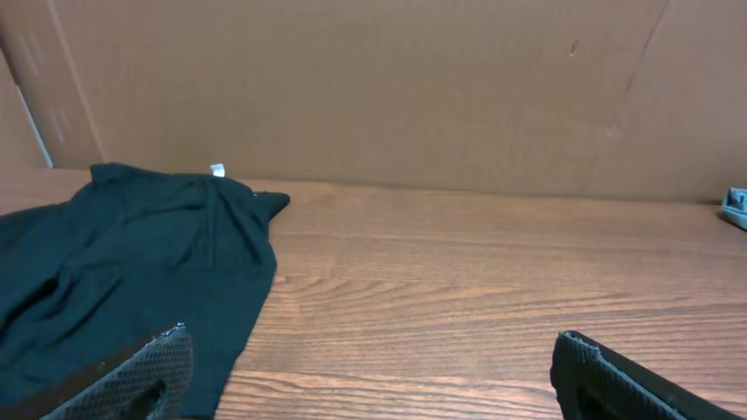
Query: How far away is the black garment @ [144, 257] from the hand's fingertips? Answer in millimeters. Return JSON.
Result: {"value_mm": 340}
